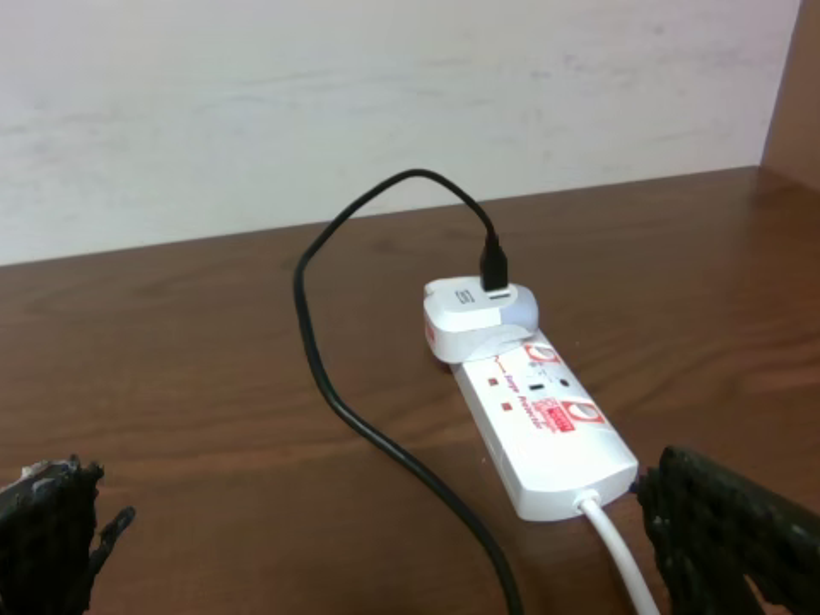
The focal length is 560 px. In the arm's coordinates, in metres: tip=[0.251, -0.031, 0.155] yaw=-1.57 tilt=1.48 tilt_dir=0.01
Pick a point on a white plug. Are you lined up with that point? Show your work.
White plug: pixel (477, 316)
Spot straight below the gripper: below the image
Gap right in the image ≈ 0.063 m
Gap up in the image ≈ 0.227 m
Image right, in the arm's axes = (cos(yaw), sin(yaw)) = (cos(-1.57), sin(-1.57)) = (0.001, -1.000)
Image up, in the arm's axes = (-sin(yaw), cos(yaw)) = (1.000, 0.001)
Move = gap right * image right + gap up * image up = 0.063 * (0.001, -1.000) + 0.227 * (1.000, 0.001) = (0.227, -0.063) m
Goal = tip + move = (0.251, -0.031) + (0.227, -0.063) = (0.478, -0.094) m
Distance to move = sqrt(0.227^2 + (-0.063)^2) = 0.236 m
Lined up (within 0.02 m)? 0.236 >= 0.02, so no
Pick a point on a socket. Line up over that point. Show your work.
Socket: pixel (542, 419)
Spot straight below the gripper: below the image
Gap right in the image ≈ 0.086 m
Gap up in the image ≈ 0.163 m
Image right, in the arm's axes = (cos(yaw), sin(yaw)) = (cos(-1.57), sin(-1.57)) = (0.001, -1.000)
Image up, in the arm's axes = (-sin(yaw), cos(yaw)) = (1.000, 0.001)
Move = gap right * image right + gap up * image up = 0.086 * (0.001, -1.000) + 0.163 * (1.000, 0.001) = (0.163, -0.086) m
Goal = tip + move = (0.251, -0.031) + (0.163, -0.086) = (0.414, -0.117) m
Distance to move = sqrt(0.163^2 + (-0.086)^2) = 0.184 m
Lined up already (within 0.02 m)? 0.184 >= 0.02, so no
